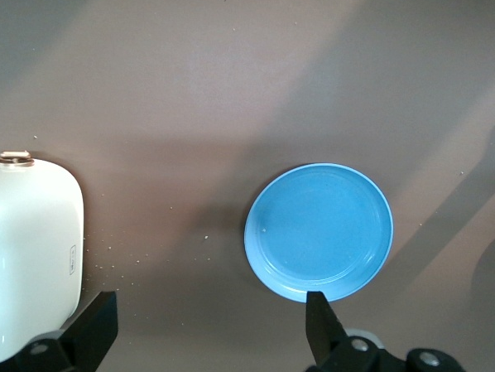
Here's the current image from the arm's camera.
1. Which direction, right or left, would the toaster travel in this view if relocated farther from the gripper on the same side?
left
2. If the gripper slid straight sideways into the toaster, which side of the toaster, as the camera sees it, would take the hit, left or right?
right
